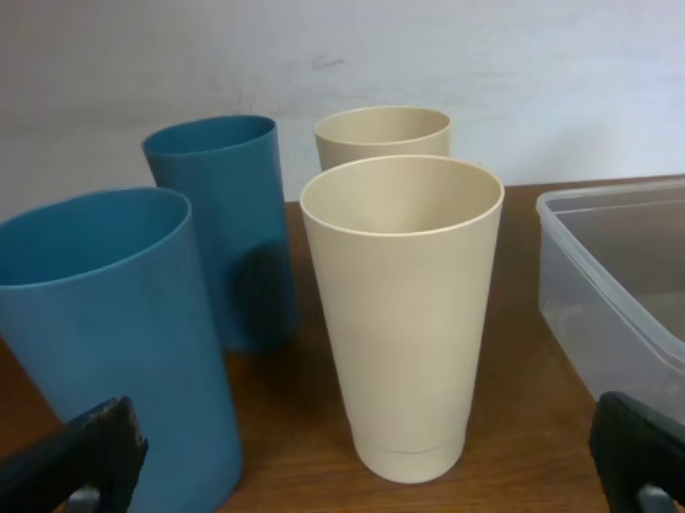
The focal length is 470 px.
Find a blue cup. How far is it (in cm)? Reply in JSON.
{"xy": [214, 155], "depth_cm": 28.2}
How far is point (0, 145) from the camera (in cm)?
58.4
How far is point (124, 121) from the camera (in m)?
0.573
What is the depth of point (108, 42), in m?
0.529
